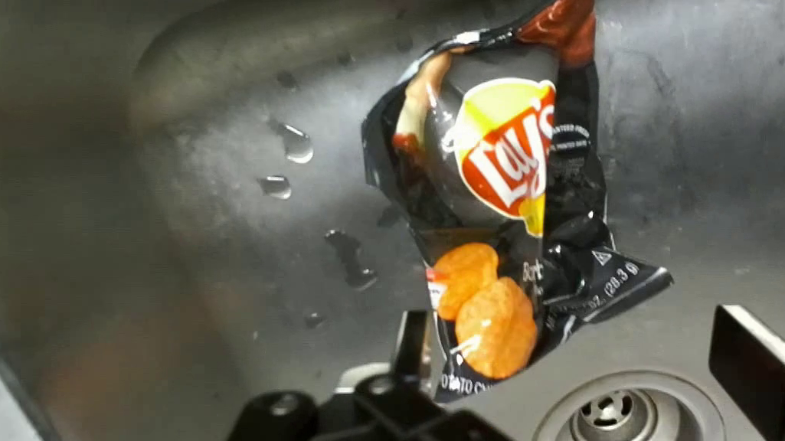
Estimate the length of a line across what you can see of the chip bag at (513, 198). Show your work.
Physical size ≈ 13.4 cm
Endpoints: (462, 33), (559, 344)
Size in pixels = √((559 − 462)² + (344 − 33)²) = 326 px
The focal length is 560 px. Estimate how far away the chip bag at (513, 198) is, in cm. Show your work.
Distance = focal length × physical size ÷ size in pixels = 560 × 13.4 ÷ 326 = 23.0 cm
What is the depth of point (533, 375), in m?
0.304
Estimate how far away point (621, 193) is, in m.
0.265
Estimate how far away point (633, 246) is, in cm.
27.6
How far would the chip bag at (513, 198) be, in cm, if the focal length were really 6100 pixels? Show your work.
Distance = focal length × physical size ÷ size in pixels = 6100 × 13.4 ÷ 326 = 250.7 cm
